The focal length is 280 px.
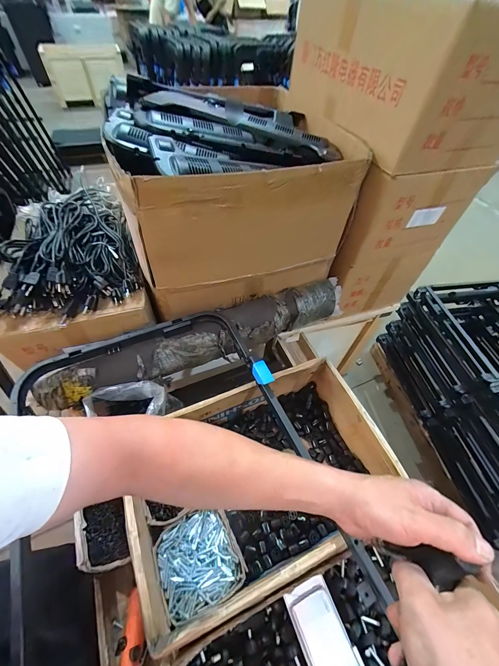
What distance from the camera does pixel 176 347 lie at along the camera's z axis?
70.1 cm

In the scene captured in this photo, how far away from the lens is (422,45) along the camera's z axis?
474mm

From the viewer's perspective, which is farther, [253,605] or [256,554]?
[256,554]

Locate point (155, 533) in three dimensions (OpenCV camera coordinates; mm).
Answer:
(-187, 401, 553)

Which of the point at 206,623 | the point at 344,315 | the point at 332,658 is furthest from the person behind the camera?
the point at 344,315

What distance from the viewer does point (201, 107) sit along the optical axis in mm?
740

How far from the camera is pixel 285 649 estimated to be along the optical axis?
0.486m

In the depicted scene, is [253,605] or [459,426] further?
[459,426]

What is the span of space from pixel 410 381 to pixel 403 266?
32.11 inches

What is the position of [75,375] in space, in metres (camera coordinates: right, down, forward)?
(-0.404, 0.099, 0.641)

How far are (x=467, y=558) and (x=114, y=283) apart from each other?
76.2 cm

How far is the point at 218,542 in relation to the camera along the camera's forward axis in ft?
1.852

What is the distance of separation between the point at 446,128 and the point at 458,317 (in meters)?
1.336

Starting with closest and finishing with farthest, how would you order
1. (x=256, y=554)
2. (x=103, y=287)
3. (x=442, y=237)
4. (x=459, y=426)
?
(x=256, y=554)
(x=103, y=287)
(x=442, y=237)
(x=459, y=426)

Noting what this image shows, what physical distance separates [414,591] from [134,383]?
60.2 cm

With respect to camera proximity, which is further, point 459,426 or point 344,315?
point 459,426

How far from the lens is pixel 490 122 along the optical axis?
1.882 ft

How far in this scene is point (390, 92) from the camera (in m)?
0.555

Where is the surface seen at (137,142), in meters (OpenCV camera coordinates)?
(-0.236, -0.402, 0.584)

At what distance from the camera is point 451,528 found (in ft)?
0.844

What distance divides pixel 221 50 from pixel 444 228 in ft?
6.928

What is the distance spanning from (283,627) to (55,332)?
29.47 inches

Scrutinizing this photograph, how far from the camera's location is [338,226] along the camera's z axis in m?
0.706
